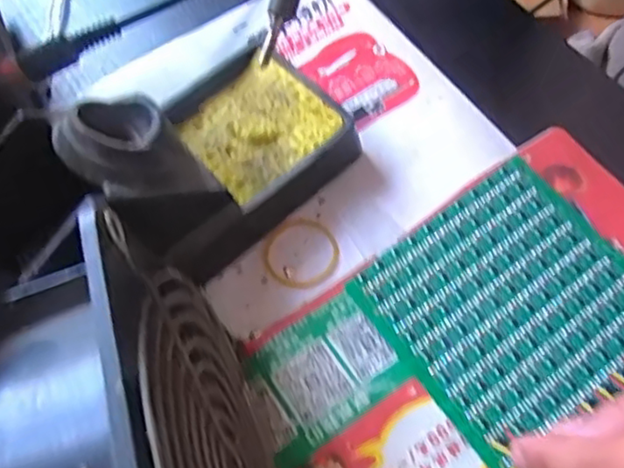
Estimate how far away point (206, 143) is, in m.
0.231
